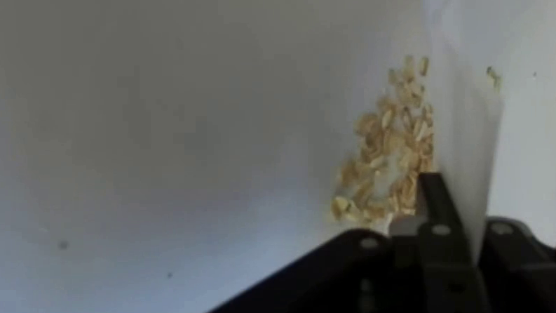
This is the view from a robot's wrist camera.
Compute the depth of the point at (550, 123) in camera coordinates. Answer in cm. Maybe 26.8 cm.
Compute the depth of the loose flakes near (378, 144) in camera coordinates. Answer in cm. Maybe 17.5 cm.
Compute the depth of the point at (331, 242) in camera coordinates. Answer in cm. Maybe 12.0 cm.
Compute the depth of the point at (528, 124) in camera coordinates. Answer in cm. Maybe 25.0 cm.
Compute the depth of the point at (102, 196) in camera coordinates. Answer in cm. Maybe 11.9 cm.
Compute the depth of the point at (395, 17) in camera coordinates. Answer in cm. Maybe 17.4 cm.
